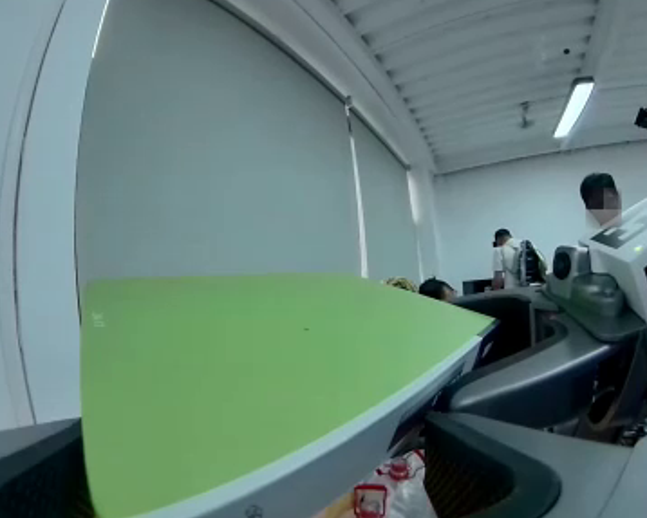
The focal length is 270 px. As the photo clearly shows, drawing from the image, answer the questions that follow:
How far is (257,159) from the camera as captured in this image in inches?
40.94

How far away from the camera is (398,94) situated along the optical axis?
2.37 m

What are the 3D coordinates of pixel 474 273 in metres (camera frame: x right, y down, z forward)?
(2.026, 0.163, 3.566)

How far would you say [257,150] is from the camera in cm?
104.3

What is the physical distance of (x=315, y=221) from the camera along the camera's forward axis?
1349mm

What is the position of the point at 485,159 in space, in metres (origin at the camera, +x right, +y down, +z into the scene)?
(2.250, -1.376, 3.579)

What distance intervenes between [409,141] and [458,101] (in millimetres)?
642

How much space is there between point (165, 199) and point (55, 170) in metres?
0.36

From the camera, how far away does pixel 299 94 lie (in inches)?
55.68

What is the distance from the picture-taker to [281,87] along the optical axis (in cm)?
126.9

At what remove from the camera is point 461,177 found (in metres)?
3.85

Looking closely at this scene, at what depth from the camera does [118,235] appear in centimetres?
54.1

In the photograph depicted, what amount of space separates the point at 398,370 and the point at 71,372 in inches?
18.44

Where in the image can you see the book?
(252,372)

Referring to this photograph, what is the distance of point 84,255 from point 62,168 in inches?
9.07

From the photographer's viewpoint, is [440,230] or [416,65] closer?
[416,65]

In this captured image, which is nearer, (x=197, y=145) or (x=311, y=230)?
(x=197, y=145)

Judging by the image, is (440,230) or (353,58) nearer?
(353,58)
